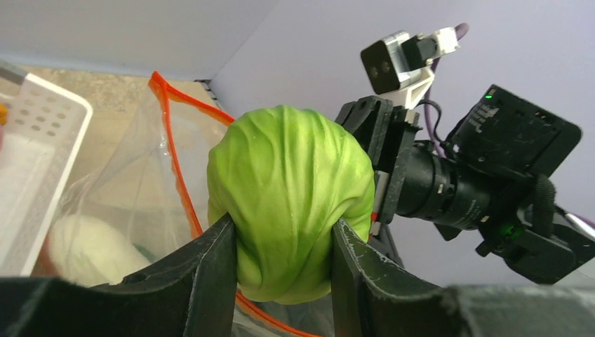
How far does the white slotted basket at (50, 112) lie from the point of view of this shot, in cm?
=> around 34.5 cm
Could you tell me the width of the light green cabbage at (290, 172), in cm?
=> around 7.6 cm
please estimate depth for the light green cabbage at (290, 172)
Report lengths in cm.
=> around 12.3 cm
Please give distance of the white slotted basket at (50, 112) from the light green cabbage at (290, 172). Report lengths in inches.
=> around 14.5 in
